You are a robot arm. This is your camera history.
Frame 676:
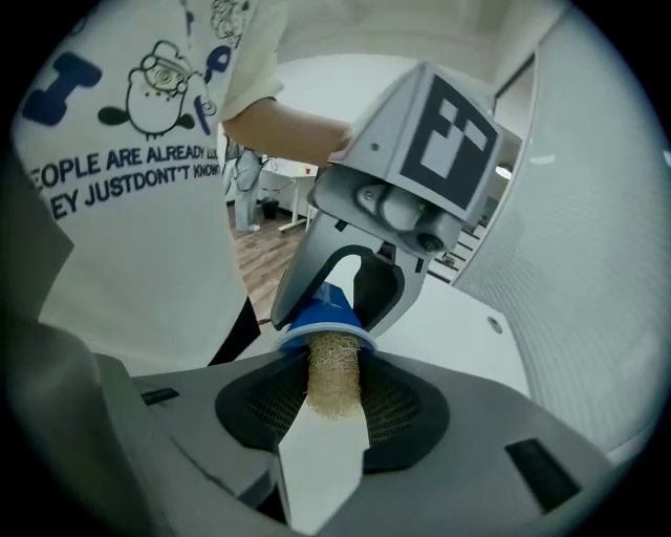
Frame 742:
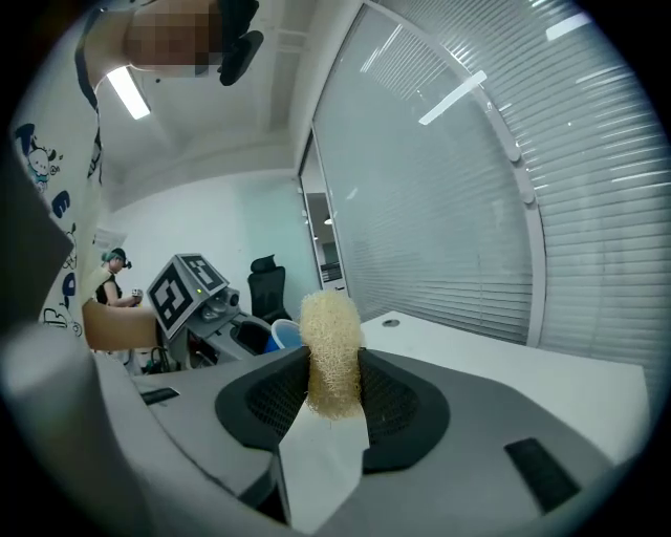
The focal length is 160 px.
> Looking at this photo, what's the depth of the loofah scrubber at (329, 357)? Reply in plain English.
9.8 cm.
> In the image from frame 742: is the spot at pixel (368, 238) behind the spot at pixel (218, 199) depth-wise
No
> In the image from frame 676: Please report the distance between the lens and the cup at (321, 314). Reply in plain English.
The cup at (321, 314) sits about 9.7 cm away.
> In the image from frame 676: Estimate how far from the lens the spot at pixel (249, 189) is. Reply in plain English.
147.6 cm or so.
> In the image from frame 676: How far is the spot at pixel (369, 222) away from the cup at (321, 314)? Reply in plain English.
I'd say 7.2 cm.
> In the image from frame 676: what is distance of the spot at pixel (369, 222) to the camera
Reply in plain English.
11.0 cm or so.
